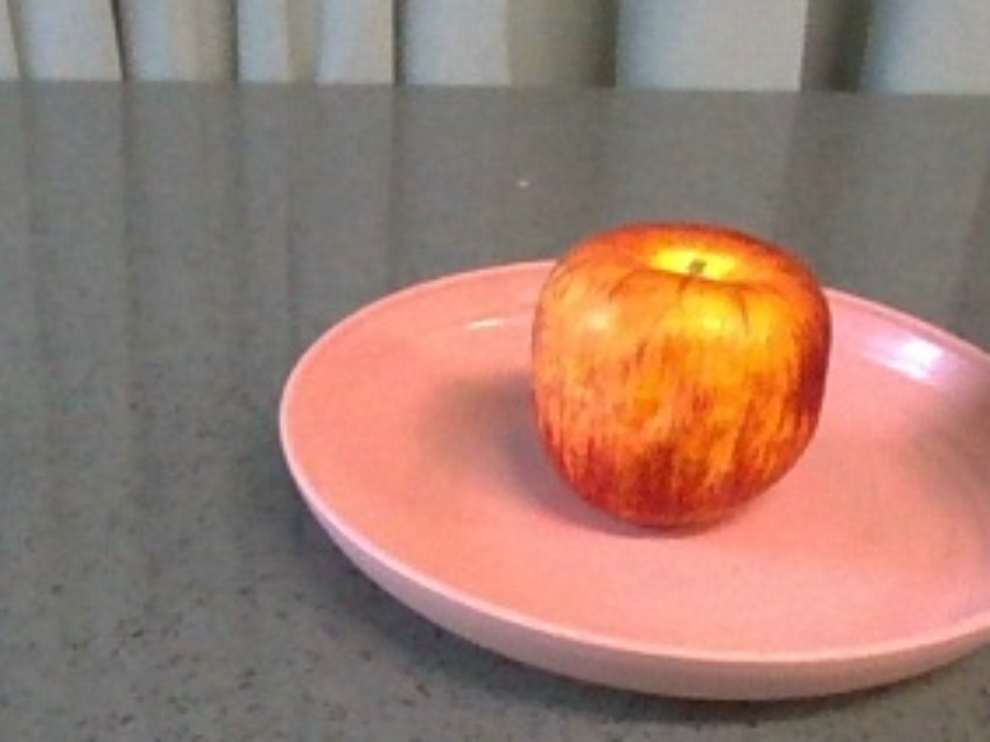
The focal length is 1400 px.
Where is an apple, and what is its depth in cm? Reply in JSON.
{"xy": [683, 337], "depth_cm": 30.1}
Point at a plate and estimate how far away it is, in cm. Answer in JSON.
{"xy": [932, 519], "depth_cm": 34.2}
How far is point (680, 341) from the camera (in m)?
0.301
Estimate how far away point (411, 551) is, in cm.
32.4
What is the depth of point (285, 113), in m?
0.663
